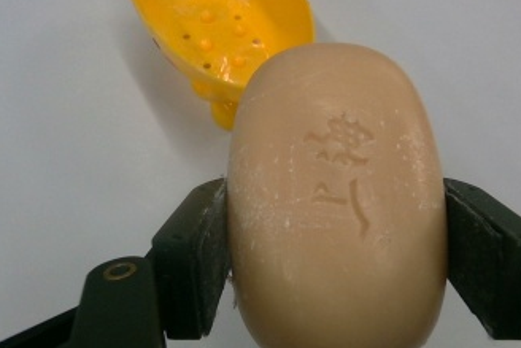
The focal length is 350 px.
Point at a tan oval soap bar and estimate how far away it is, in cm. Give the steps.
Location: (337, 224)
Edges: (229, 208), (443, 208)
Size in pixels = 443 - 229 = 214 px
Physical size ≈ 5.3 cm
Depth = focal length * physical size / size in pixels = 350 * 5.3 / 214 = 8.7 cm
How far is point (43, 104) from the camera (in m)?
0.194
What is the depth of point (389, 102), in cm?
9.0
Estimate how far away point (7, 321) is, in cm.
15.0
